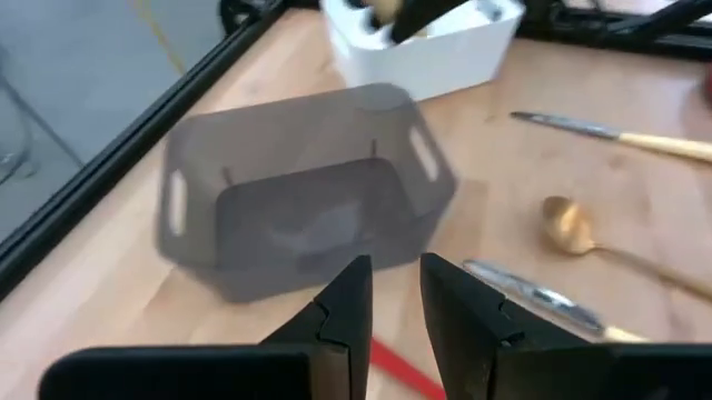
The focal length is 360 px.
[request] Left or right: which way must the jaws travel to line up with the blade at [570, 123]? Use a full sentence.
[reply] The lateral correction needed for the blade at [570, 123] is to the right.
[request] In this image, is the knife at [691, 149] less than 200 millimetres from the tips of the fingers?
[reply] no
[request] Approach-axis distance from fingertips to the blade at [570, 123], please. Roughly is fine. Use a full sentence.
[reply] The forward offset of the blade at [570, 123] from the gripper's fingertips along the gripper's axis is 30 centimetres.
